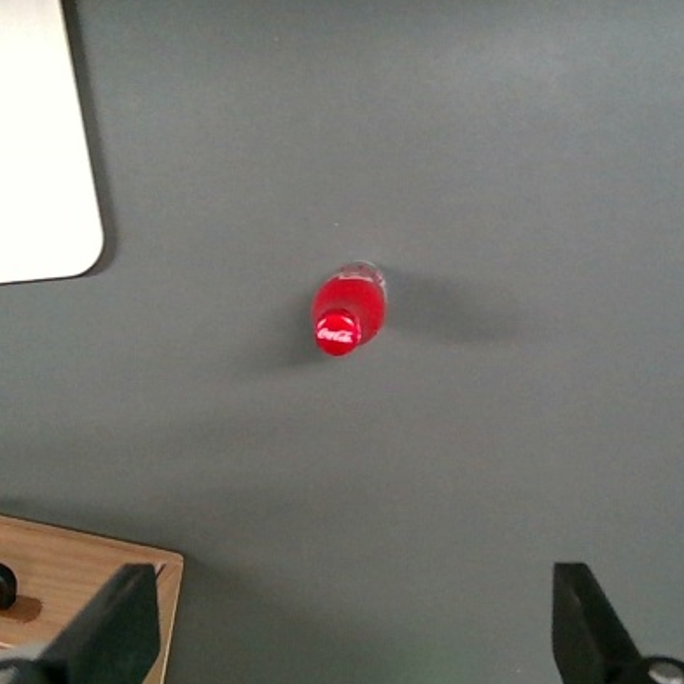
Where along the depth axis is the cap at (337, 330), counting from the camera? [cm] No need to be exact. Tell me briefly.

Along the camera's viewing axis, the cap at (337, 330) is 41 centimetres out.

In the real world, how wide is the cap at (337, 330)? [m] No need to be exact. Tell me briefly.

Width-wise, the cap at (337, 330) comes in at 0.03 metres.

